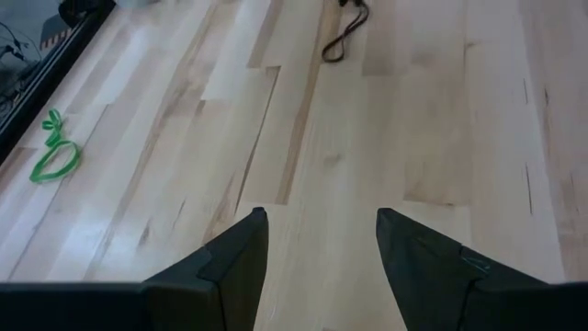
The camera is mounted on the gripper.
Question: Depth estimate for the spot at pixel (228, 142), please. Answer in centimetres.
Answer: 28.9 centimetres

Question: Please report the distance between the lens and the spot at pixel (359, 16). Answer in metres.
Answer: 0.321 metres

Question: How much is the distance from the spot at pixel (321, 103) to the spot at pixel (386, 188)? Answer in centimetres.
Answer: 10.4 centimetres

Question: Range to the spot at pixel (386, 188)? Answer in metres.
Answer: 0.223 metres

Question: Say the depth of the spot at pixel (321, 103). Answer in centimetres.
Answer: 27.9 centimetres

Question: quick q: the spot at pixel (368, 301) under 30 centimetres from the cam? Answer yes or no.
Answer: yes

